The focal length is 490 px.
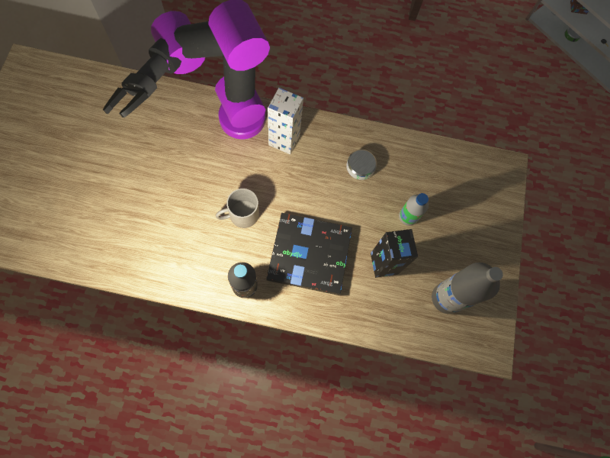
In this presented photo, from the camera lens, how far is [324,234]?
135.6cm

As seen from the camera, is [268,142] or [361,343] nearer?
[361,343]

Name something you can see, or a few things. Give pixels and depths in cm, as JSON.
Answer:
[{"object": "bottle", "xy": [242, 279], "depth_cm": 117.6}, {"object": "box", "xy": [393, 253], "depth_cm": 116.9}]

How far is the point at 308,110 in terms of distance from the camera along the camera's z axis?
4.920ft

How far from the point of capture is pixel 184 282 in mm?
1320

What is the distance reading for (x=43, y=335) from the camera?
2068mm

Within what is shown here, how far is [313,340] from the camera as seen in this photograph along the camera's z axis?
6.979 ft

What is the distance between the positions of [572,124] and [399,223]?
1.66m

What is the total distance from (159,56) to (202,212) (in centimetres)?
42.1

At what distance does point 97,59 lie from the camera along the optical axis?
1.99 metres

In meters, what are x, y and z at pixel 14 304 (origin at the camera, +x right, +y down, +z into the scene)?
(-1.240, 0.320, 2.099)

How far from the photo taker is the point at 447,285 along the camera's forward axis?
123.0 centimetres

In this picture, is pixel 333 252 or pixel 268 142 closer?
pixel 333 252

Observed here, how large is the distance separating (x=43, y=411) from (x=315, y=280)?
140.2cm

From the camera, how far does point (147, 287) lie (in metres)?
1.31

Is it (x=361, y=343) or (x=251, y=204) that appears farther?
(x=251, y=204)

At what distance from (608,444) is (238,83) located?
2096 mm

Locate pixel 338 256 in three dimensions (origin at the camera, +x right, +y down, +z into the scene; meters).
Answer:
(0.092, 0.074, 1.340)
